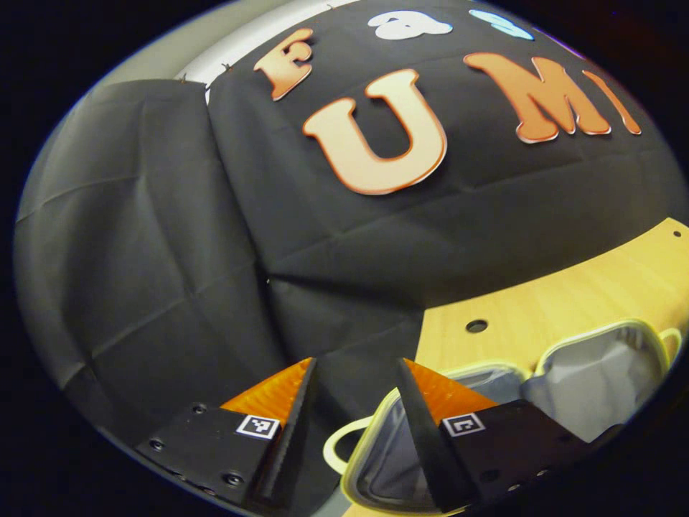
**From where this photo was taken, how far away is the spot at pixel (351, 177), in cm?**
About 54.0 cm

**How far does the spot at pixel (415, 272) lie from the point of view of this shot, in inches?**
About 23.7 in

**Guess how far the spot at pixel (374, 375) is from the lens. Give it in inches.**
About 27.3 in

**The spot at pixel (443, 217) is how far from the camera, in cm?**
About 50.8 cm

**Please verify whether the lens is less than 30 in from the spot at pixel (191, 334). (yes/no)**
Yes

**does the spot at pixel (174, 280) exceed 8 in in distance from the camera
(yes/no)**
Yes

